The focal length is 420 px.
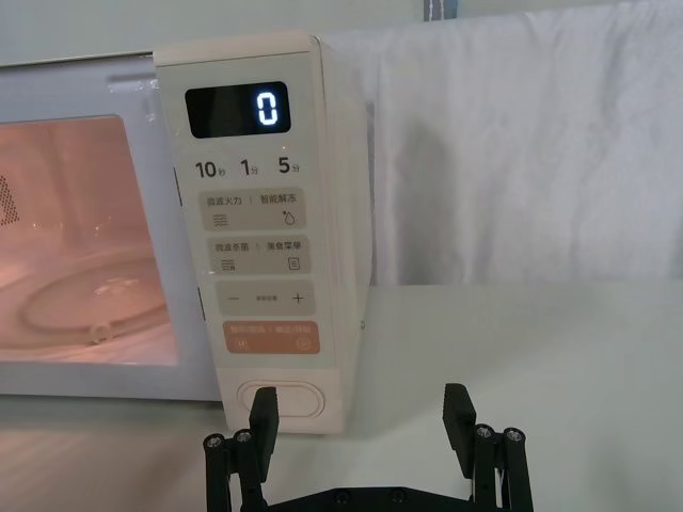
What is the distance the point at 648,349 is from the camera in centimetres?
36.6

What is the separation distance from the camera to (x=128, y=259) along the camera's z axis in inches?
20.57

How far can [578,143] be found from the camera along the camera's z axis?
0.508 metres

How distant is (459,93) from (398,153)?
0.328 ft

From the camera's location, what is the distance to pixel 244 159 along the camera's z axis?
0.215 m

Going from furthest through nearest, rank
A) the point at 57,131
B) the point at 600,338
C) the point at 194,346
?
the point at 57,131 > the point at 600,338 > the point at 194,346

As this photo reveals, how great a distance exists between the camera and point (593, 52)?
0.475m

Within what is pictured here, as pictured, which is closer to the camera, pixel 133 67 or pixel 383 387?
pixel 133 67

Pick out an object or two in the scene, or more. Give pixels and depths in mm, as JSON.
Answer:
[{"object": "button", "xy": [286, 403], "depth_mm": 271}, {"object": "display", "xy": [237, 109], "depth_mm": 207}]

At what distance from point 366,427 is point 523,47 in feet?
1.479

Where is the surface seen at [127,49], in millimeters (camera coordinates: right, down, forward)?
(-378, -370, 737)

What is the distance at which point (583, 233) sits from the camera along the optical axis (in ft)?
1.775

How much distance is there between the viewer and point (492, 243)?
0.562 meters

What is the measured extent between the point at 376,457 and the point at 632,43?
0.517 m

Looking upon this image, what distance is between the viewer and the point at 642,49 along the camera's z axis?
46.8 centimetres

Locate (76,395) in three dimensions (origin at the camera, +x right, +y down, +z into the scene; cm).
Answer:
(-20.9, 10.8, 32.9)

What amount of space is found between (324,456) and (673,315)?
0.376 m

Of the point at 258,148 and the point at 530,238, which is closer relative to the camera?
the point at 258,148
